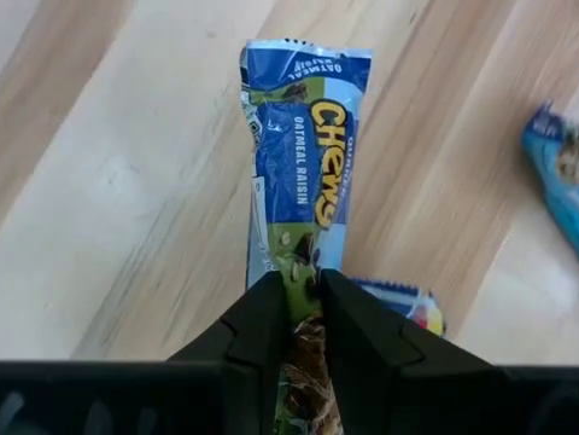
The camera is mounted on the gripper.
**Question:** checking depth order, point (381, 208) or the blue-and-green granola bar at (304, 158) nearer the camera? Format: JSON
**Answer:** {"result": "blue-and-green granola bar at (304, 158)"}

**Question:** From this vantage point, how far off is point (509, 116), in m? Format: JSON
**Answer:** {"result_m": 0.179}

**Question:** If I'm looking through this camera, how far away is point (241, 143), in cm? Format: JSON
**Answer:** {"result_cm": 15.6}

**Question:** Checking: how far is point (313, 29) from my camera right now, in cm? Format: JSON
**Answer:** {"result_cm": 16.2}

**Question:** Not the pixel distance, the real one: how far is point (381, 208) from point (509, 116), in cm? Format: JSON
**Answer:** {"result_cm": 7.4}

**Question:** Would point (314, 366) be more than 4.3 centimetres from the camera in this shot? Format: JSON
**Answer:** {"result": true}

